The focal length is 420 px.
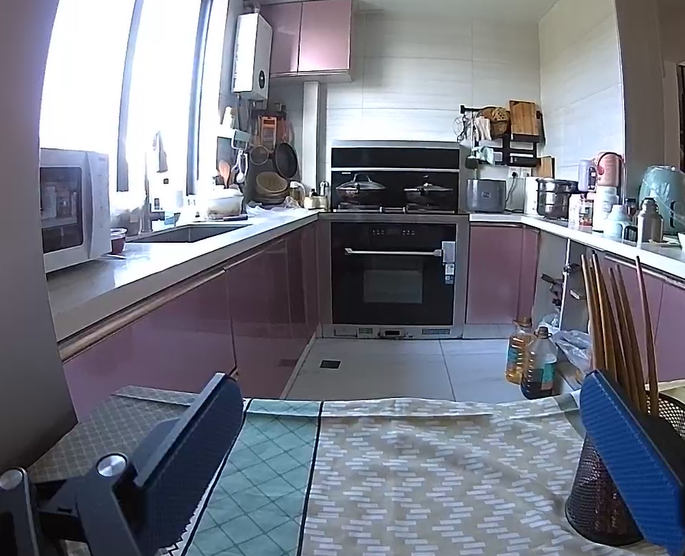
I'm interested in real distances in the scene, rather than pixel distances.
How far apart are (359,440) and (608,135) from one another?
2.059 meters

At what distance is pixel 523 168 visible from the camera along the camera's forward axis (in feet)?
9.174

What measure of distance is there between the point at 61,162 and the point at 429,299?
7.255ft

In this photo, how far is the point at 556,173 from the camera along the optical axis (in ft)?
8.299

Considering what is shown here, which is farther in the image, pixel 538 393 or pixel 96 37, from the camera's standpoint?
pixel 538 393

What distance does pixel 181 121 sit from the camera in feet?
7.176

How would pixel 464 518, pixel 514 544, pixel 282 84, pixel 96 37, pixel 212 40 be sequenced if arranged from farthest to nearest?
pixel 282 84 → pixel 212 40 → pixel 96 37 → pixel 464 518 → pixel 514 544

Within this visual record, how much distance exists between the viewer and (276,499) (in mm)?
320

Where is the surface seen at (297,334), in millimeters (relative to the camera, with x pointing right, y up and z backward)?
(-239, -292, -2189)

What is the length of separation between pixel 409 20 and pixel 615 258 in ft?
7.934

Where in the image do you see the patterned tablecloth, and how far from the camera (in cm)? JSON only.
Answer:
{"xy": [407, 533], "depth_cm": 27.8}

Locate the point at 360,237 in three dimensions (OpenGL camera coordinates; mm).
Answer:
(111, 244, -2543)

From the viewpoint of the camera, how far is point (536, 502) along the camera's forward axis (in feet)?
0.952

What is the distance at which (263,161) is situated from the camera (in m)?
2.846

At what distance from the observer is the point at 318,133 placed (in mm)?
2940

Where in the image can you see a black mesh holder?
(612, 498)

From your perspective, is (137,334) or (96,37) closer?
(137,334)

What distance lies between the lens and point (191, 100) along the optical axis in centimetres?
225.4

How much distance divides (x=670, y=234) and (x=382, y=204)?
1.739 meters
